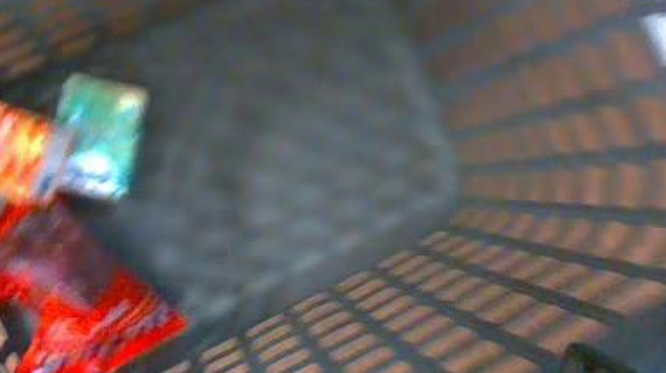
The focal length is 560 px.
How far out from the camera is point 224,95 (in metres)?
0.412

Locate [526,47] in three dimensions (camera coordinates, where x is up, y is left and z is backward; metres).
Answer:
(0.083, -0.115, -0.344)

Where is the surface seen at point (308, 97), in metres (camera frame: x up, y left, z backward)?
(0.068, 0.019, -0.430)

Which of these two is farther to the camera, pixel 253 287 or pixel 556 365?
pixel 253 287

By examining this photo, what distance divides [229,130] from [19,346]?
8.09 inches

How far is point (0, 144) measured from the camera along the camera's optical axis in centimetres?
34.0

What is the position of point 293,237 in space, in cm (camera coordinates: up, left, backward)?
(-3.8, 3.1, -42.4)

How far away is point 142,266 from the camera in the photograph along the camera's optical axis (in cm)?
39.5

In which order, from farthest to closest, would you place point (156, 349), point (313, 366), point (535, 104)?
1. point (156, 349)
2. point (535, 104)
3. point (313, 366)

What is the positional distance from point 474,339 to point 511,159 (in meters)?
0.160

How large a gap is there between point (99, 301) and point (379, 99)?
0.830 ft

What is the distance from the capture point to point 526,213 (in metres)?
0.373

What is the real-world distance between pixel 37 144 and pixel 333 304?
22.2 cm

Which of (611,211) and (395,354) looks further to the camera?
(611,211)

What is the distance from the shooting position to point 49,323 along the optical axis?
0.330 meters

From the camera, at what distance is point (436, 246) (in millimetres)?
412

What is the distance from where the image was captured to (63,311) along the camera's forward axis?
331 millimetres

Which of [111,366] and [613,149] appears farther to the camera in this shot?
[111,366]

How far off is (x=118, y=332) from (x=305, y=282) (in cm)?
13.8

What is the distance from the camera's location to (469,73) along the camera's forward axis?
1.310ft

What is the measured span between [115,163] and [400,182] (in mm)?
215

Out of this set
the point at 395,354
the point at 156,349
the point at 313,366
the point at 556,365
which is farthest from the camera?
the point at 156,349

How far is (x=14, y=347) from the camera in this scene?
35.1 centimetres
